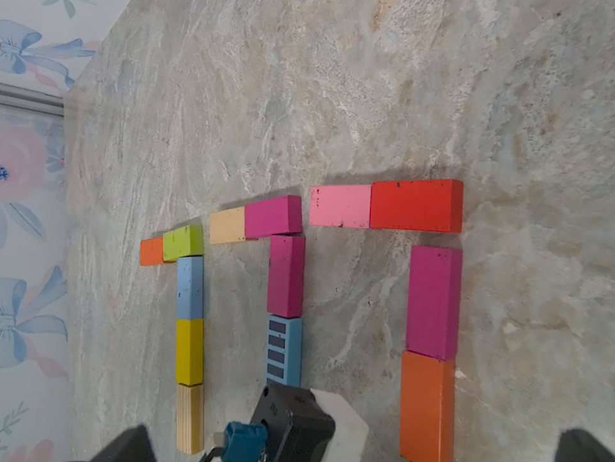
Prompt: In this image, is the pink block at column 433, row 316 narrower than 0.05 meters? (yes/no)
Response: yes

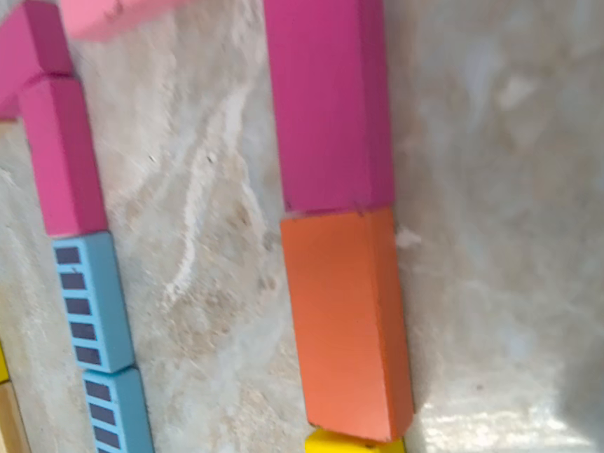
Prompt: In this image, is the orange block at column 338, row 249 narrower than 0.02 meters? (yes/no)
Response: no

